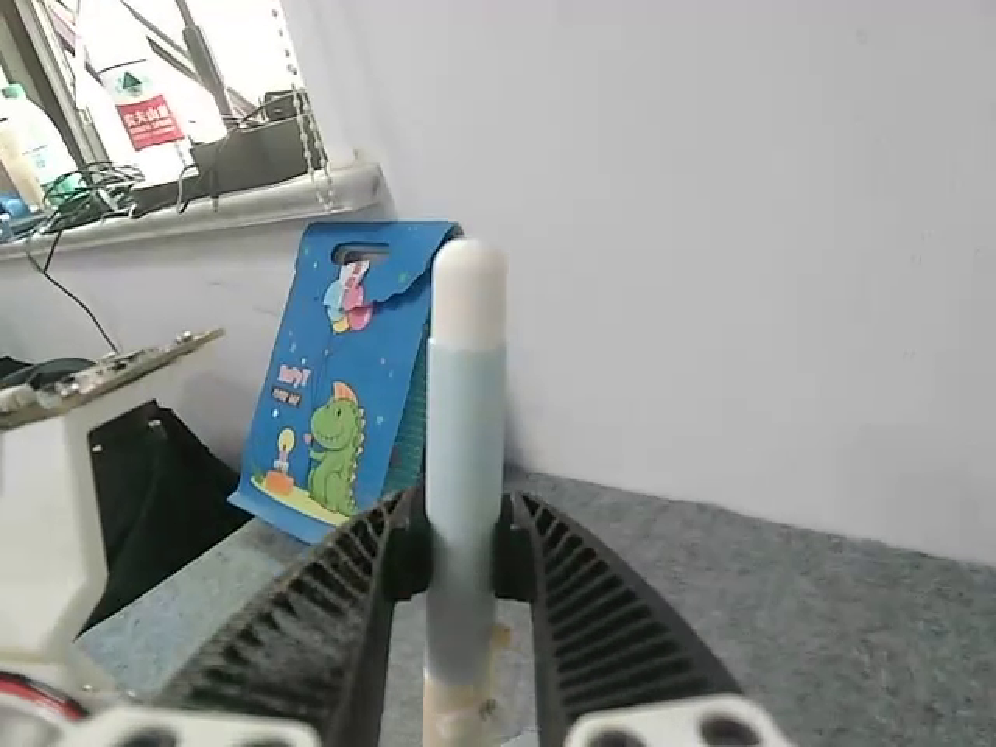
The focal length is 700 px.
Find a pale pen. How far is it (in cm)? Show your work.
Location: (464, 405)
Edge pixels: (425, 492), (501, 492)
Apparent size = 501 - 425 = 76 px
Real size ~ 1.2 cm
Distance from the camera = focal length * real size / apparent size = 700 * 1.2 / 76 = 11.1 cm
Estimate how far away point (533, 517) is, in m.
0.115
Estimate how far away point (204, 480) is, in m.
0.812
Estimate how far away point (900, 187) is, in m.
0.349
